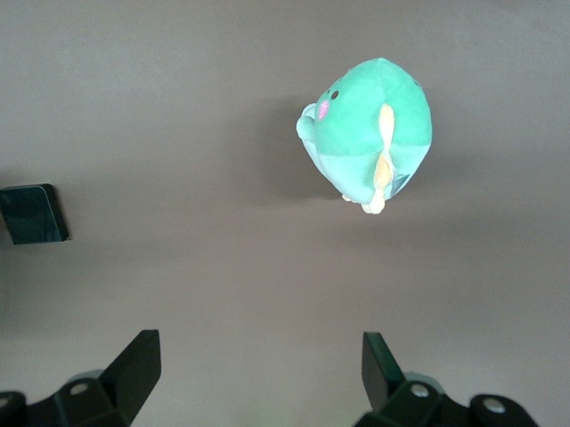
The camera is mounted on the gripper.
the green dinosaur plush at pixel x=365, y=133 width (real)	11.1 cm.
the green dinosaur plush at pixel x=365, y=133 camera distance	27.9 cm.
